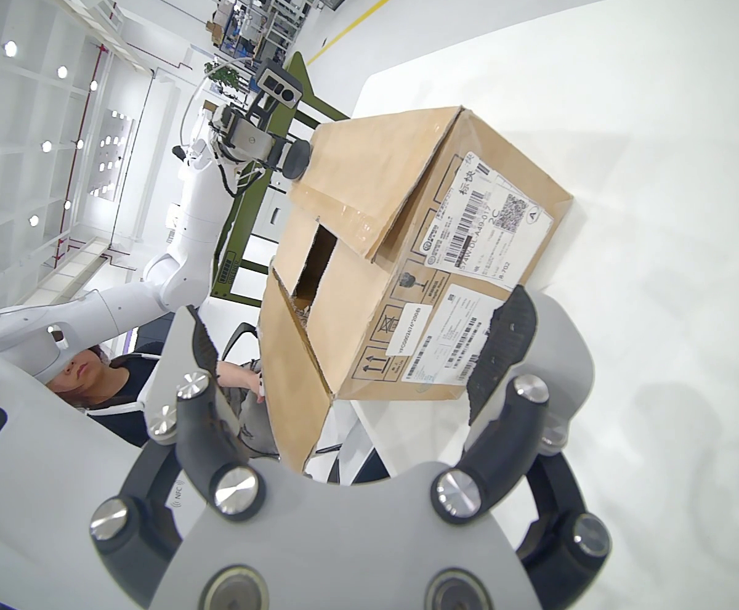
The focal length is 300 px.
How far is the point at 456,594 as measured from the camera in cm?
4.6

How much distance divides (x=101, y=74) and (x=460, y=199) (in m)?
7.649

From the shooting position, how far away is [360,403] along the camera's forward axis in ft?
1.605

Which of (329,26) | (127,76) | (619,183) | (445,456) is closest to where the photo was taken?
(619,183)

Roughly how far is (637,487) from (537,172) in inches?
9.54

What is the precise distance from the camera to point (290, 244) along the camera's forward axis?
41.0cm

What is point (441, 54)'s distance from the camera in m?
0.475

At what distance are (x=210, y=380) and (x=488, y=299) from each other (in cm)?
24.4

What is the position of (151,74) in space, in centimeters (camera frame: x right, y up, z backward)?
(-405.4, 426.6, -470.0)

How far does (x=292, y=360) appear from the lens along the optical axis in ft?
1.076

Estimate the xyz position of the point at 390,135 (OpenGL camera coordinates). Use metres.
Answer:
(0.017, 0.143, -0.237)

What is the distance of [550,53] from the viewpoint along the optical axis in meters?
0.298

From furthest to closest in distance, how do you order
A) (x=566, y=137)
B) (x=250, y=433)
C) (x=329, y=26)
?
1. (x=329, y=26)
2. (x=250, y=433)
3. (x=566, y=137)

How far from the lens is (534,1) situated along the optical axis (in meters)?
1.093

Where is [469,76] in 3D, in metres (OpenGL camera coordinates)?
(0.149, 0.340, -0.405)

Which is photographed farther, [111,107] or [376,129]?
[111,107]

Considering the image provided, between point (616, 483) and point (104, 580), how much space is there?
0.493 meters

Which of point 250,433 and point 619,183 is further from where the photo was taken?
point 250,433

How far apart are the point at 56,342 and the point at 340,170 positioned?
0.553 m

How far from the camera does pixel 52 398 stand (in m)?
0.352

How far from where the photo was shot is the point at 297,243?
1.272 ft

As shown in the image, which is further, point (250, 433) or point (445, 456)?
point (250, 433)

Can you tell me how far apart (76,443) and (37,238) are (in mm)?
6800
